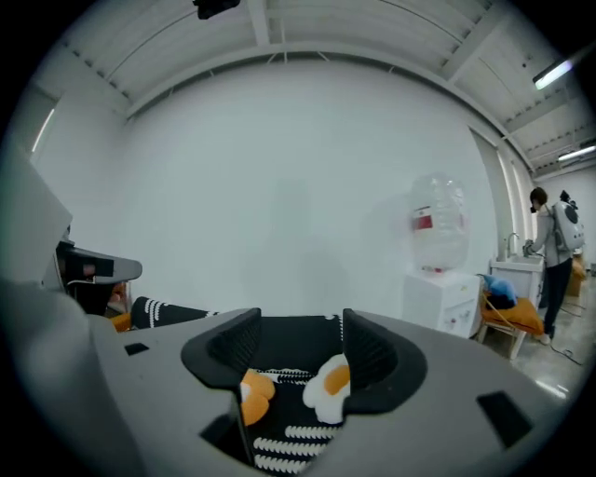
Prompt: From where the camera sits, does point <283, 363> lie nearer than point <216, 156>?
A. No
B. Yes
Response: B

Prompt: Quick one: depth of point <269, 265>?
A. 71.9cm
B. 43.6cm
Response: A

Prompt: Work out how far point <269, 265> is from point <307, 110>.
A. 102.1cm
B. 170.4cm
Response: A

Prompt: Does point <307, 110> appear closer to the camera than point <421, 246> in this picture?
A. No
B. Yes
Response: A

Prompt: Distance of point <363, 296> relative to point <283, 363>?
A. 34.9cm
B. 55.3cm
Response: B

